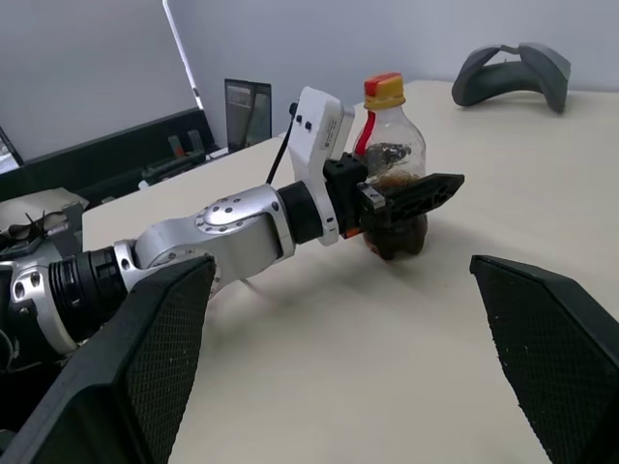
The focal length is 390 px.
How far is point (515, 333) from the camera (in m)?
0.083
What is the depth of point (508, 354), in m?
0.086
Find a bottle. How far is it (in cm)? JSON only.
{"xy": [390, 145], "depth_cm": 29.8}
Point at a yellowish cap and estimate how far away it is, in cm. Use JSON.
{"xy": [383, 87], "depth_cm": 28.0}
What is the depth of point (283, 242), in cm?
29.8
